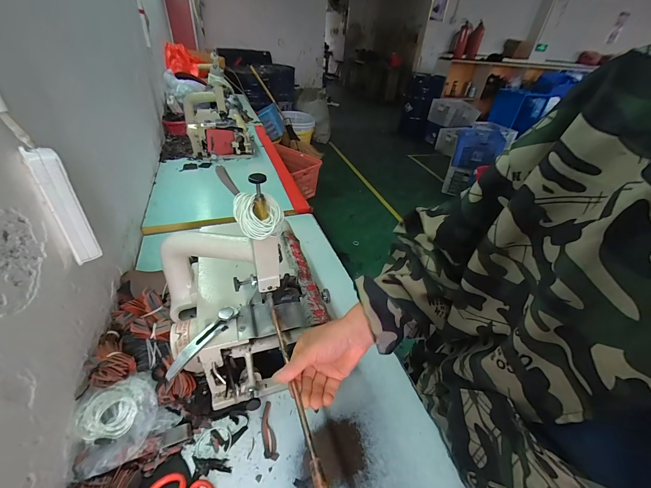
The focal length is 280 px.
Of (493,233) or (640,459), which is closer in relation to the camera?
(640,459)

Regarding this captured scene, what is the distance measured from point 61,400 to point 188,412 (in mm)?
173

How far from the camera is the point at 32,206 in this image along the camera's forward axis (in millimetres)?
408

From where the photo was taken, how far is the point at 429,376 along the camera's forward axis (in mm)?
450

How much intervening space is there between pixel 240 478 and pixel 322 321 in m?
0.252

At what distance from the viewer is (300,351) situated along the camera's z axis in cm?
37.3

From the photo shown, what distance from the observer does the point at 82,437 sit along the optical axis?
1.345ft

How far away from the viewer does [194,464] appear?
0.426 meters

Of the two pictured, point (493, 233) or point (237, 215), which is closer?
point (493, 233)

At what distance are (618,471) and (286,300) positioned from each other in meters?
0.411

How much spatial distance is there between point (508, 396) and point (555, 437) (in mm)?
39

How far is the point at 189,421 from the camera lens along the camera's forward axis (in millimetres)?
467

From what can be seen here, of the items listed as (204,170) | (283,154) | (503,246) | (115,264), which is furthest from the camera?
(283,154)

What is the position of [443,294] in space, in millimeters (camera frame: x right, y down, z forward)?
(142, 60, 342)

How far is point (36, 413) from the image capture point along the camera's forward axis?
0.351 metres

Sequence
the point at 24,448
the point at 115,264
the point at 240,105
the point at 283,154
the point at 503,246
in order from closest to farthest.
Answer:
the point at 503,246 < the point at 24,448 < the point at 115,264 < the point at 240,105 < the point at 283,154

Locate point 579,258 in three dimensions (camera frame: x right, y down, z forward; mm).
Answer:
(174, 10, 195)

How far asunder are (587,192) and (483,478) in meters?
0.293

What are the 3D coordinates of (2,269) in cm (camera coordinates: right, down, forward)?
(-38.2, 3.0, 33.5)

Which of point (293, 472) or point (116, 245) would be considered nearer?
point (293, 472)

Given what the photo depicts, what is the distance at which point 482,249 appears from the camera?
281 mm

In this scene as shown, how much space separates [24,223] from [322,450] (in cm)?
53.9

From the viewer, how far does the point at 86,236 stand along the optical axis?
0.447m
